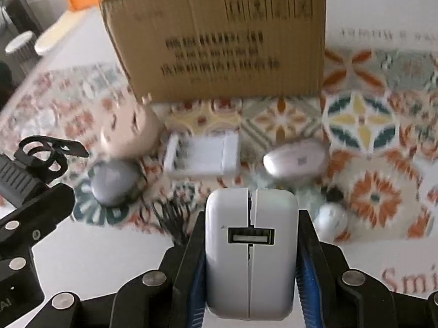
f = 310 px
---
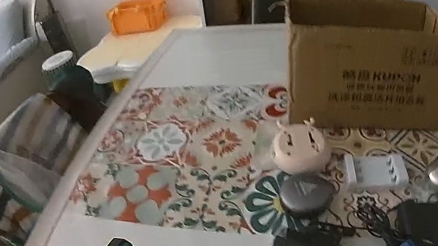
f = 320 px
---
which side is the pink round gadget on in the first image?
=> left
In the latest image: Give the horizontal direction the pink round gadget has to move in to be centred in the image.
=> left
